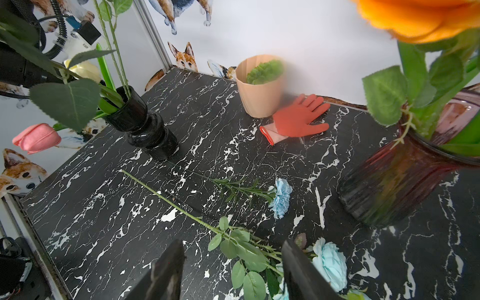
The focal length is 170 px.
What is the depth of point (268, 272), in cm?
27.8
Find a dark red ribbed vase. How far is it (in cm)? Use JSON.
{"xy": [389, 182], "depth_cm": 23.3}
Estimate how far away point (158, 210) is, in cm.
41.0
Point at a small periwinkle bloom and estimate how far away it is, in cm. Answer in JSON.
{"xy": [280, 197], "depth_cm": 34.5}
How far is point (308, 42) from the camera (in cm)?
45.0
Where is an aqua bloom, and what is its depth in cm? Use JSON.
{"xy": [330, 262], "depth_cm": 25.1}
